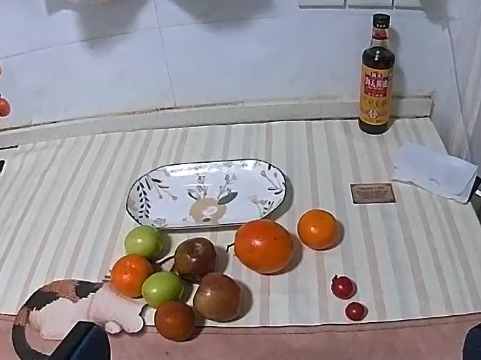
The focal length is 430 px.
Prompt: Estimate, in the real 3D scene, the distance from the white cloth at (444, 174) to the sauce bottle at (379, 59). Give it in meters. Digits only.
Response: 0.242

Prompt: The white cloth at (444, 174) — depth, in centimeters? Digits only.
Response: 73.3

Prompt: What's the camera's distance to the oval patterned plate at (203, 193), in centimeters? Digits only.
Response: 74.2

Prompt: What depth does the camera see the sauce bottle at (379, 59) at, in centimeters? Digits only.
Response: 74.2

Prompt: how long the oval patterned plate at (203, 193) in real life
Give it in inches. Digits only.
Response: 11.0

